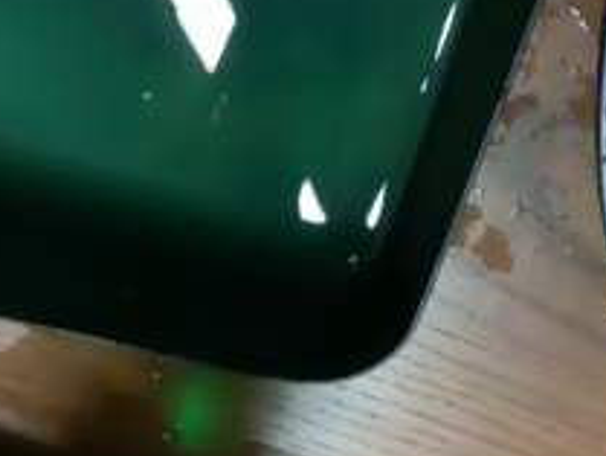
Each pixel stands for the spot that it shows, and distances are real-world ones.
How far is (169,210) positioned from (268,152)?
0.099 feet

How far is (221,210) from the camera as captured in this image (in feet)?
0.789

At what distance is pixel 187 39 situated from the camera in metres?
0.217

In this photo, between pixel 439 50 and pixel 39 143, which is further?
pixel 39 143

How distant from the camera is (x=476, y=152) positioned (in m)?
0.190

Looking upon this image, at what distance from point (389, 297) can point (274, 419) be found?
0.265ft

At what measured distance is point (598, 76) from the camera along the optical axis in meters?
0.204

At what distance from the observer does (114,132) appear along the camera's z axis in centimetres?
23.2

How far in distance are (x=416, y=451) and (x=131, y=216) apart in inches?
4.54

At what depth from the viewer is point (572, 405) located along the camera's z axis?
27.6cm

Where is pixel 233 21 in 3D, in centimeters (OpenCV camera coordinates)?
(-1.4, -4.5, 21.3)

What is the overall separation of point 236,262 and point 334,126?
0.149ft

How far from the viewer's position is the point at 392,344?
21.6 cm

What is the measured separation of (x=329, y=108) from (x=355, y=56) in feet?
0.048

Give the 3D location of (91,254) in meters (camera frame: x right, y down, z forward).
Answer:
(-0.049, 0.006, 0.239)

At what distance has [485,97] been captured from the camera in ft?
0.626

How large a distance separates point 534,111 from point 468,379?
0.291ft

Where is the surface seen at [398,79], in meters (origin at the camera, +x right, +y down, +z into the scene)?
(0.022, -0.034, 0.216)

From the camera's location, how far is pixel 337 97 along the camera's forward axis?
0.220 m
